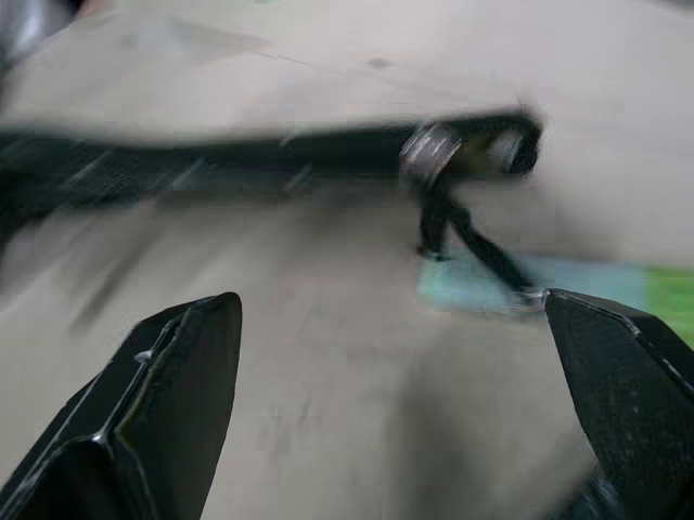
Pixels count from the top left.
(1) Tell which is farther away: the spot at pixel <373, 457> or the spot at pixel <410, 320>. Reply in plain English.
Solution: The spot at pixel <410, 320> is further.
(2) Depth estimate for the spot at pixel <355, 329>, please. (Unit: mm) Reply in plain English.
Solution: Around 168 mm.
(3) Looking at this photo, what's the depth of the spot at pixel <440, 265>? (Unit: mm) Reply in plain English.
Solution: It's roughly 170 mm from the lens.
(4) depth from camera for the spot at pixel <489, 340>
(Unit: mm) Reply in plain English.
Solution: The spot at pixel <489, 340> sits about 149 mm away.
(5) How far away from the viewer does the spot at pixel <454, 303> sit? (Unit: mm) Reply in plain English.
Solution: It's 161 mm away.
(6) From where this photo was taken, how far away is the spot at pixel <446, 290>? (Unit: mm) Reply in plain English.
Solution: Close to 164 mm.
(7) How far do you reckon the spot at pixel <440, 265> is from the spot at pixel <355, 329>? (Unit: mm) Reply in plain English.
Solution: roughly 42 mm
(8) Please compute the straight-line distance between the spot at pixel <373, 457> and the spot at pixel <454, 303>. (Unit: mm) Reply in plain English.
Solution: Straight line: 62 mm.
